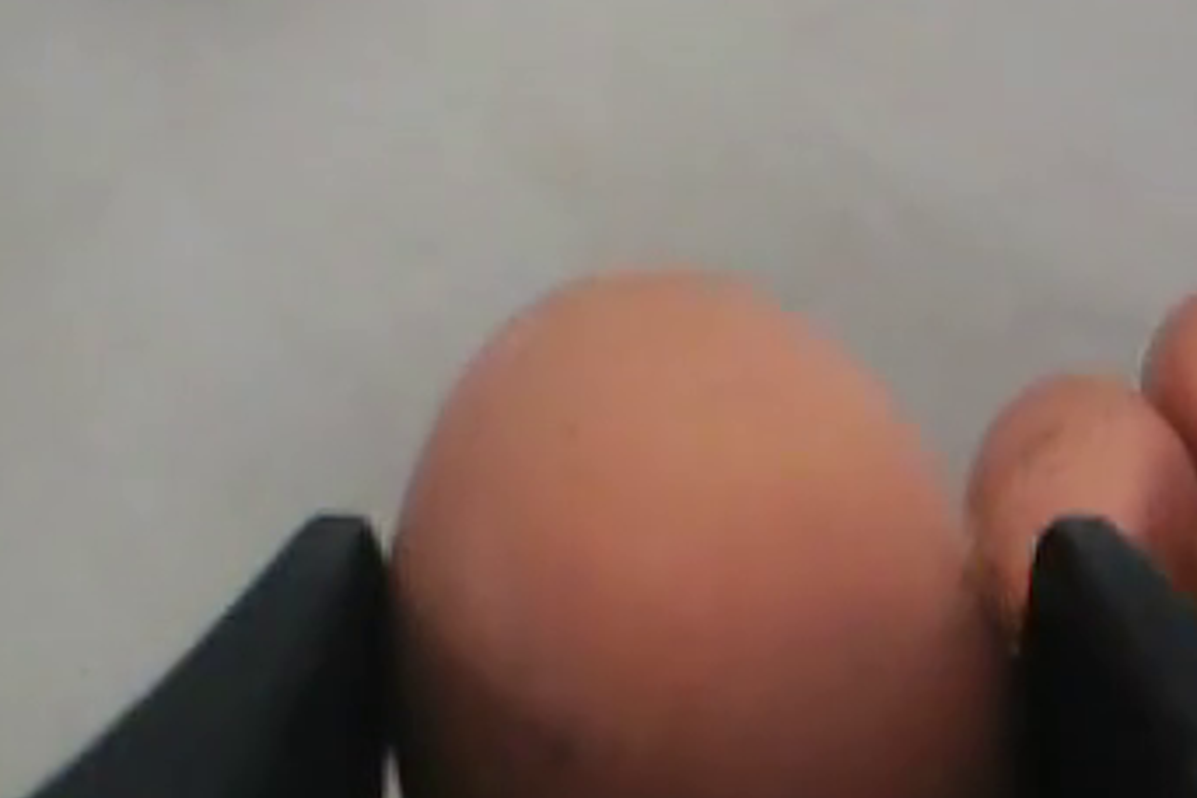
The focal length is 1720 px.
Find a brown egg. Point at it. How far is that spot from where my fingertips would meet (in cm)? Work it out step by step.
Where the fingertips would meet: at (711, 639), depth ≈ 12.0 cm
Brown egg: at (705, 736), depth ≈ 9.5 cm
Ahead = object depth - fingertip depth = 9.5 - 12.0 = -2.5 cm
Right of the fingertips ≈ 0.0 cm
Down from the fingertips ≈ -0.1 cm
Straight-line distance = √(ahead² + right² + down²) = √((-2.5)² + 0.0² + (-0.1)²) = 2.5 cm
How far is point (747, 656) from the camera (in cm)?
9.6
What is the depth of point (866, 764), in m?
0.10
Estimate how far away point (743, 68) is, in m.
0.57
